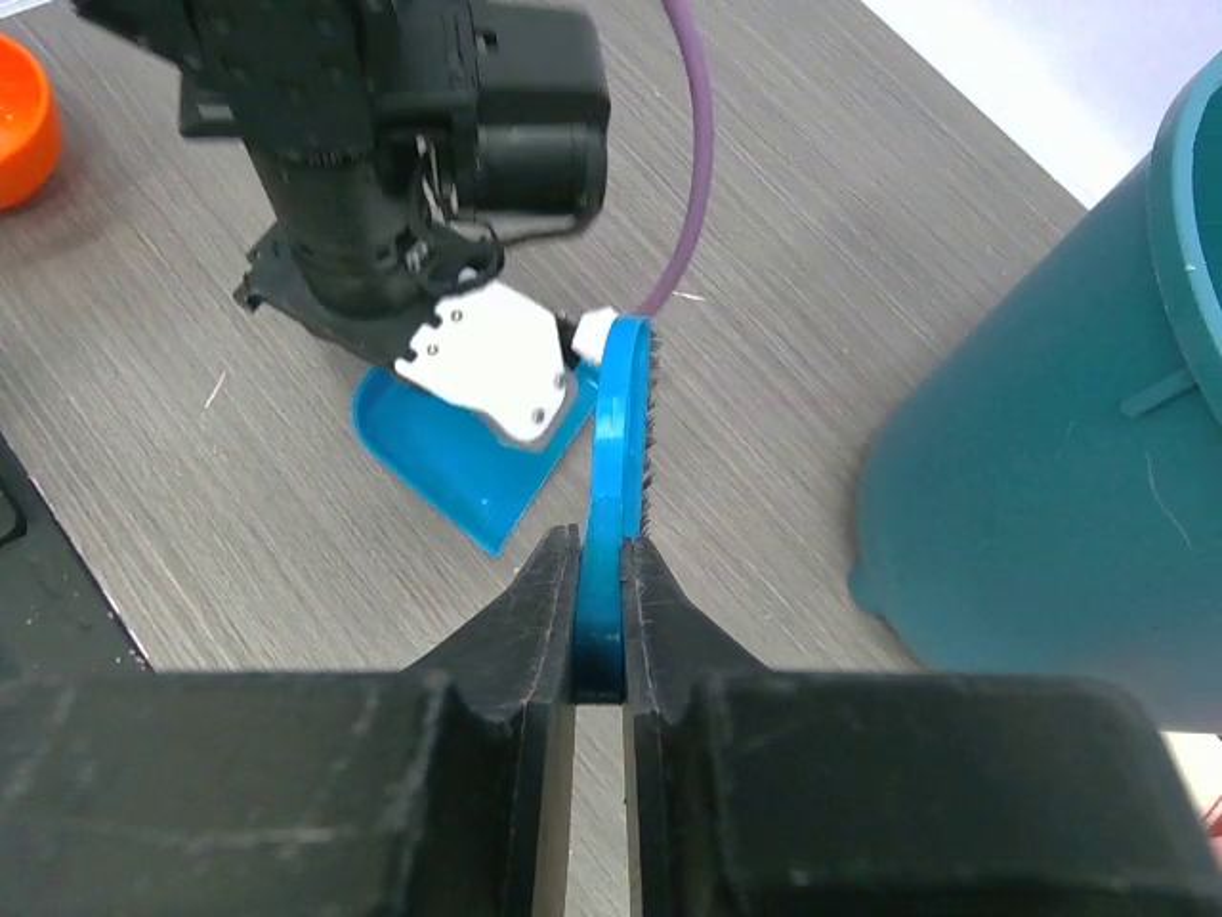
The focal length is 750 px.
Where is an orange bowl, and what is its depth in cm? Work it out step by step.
Position in the image: (31, 138)
Opposite edges: (31, 54), (31, 197)
Size in the image = 197 - 54 = 143 px
Physical size: about 7.6 cm
Depth = focal length * physical size / size in the image = 750 * 7.6 / 143 = 39.9 cm
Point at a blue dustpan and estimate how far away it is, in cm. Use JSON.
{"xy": [482, 482], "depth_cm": 42.5}
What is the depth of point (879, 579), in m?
0.398
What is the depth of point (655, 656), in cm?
8.4
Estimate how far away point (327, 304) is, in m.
0.319
